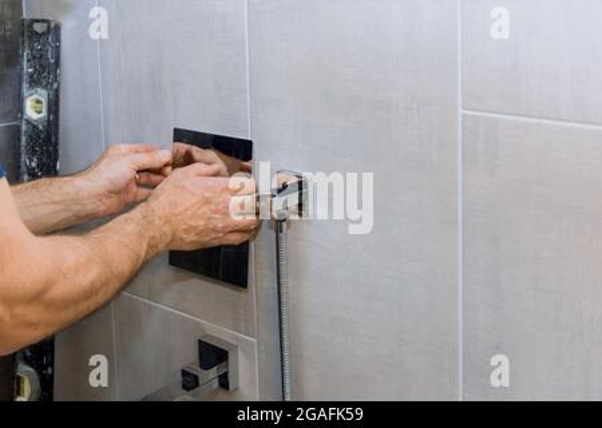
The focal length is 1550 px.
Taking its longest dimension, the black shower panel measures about 0.2 meters.
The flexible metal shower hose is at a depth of 2.2 meters.
